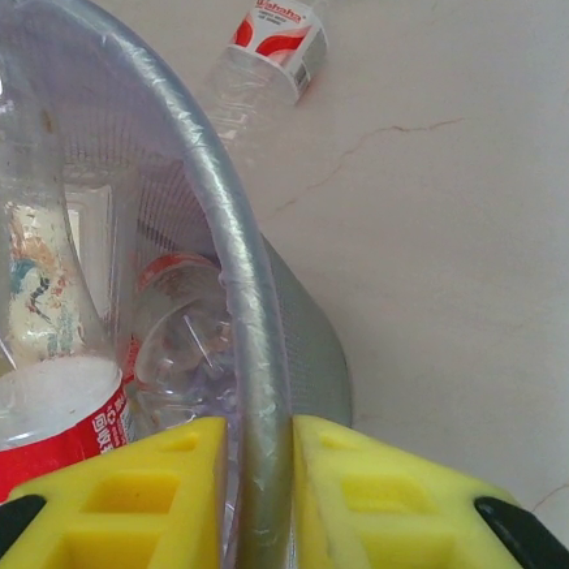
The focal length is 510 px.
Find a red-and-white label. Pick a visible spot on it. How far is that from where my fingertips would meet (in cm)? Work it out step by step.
Where the fingertips would meet: pixel (258, 442), depth ~ 9.4 cm
Red-and-white label: pixel (281, 31), depth ~ 36.4 cm
Ahead = object depth - fingertip depth = 36.4 - 9.4 = 27.0 cm
Right of the fingertips ~ 2.0 cm
Down from the fingertips ~ -19.6 cm
Total distance = sqrt(ahead**2 + right**2 + down**2) = sqrt(27.0**2 + 2.0**2 + (-19.6)**2) = 33.4 cm
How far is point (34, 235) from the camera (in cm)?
18.4
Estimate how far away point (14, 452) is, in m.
0.158
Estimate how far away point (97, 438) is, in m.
0.172
